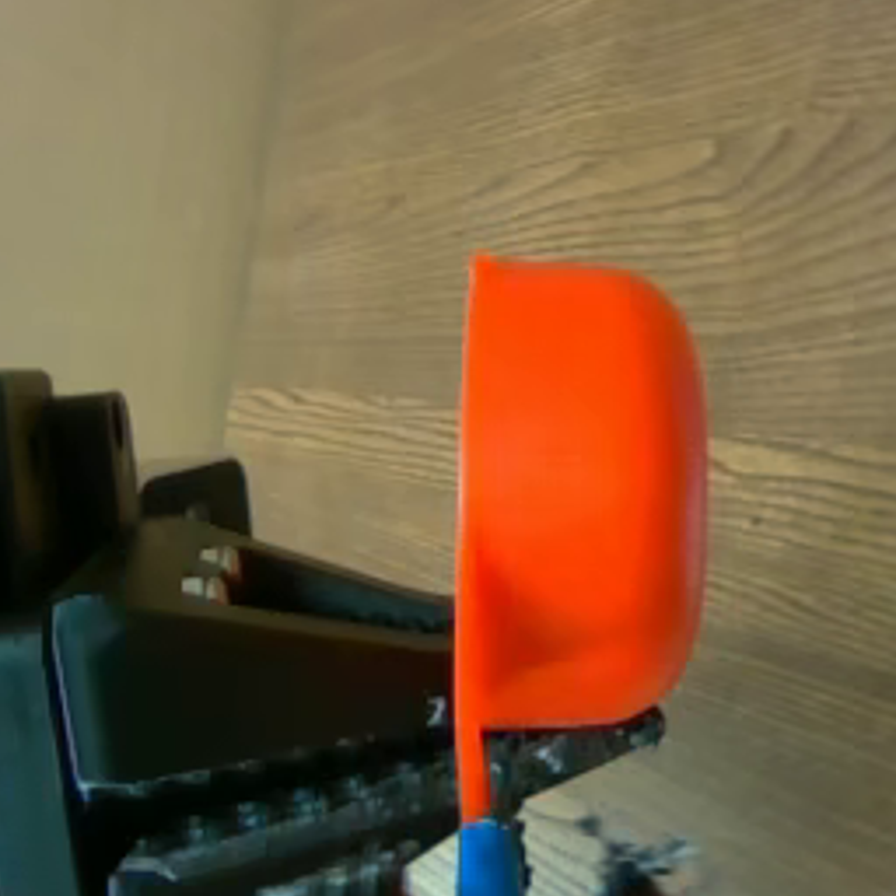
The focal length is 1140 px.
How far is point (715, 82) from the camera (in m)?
0.46
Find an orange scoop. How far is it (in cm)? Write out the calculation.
Position in the image: (582, 390)
Endpoints: (575, 725), (587, 267)
Apparent size = √((587 − 575)² + (725 − 267)²) = 458 px
Actual size ≈ 5.7 cm
Depth = focal length × actual size / apparent size = 1140 × 5.7 / 458 = 14.2 cm
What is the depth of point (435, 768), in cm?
14.0
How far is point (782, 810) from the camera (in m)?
0.40
